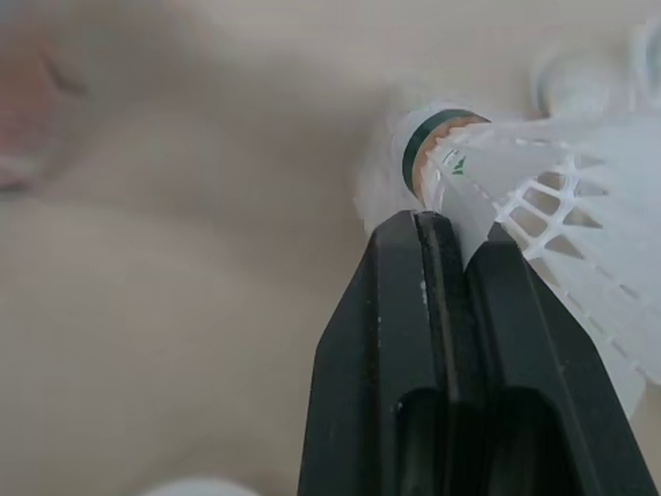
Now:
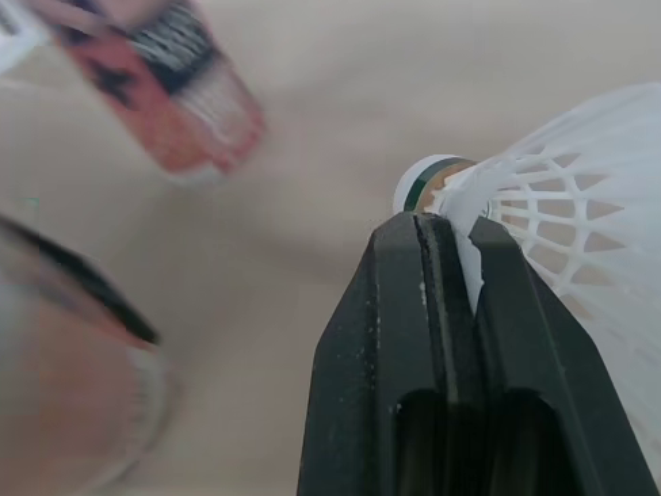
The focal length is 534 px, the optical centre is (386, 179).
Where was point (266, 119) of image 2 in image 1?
out of view
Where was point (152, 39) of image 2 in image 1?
out of view
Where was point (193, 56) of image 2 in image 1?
out of view
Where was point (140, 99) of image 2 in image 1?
out of view
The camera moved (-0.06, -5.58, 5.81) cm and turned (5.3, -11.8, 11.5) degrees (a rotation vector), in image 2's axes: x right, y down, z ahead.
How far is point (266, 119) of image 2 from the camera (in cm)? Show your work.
In image 1: out of view, so can't triangulate
Estimated depth: about 33.0 cm
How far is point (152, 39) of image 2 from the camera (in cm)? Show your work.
In image 1: out of view, so can't triangulate
Estimated depth: about 24.8 cm
